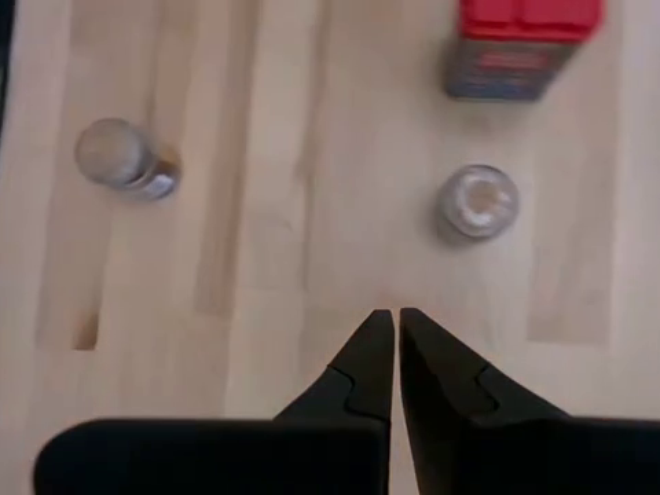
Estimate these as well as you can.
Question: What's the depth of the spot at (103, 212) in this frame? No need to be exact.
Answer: 31 cm

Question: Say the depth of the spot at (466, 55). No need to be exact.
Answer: 23 cm

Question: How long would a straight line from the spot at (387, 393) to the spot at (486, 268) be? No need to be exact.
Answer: 23 cm

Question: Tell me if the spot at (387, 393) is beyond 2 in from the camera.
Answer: yes

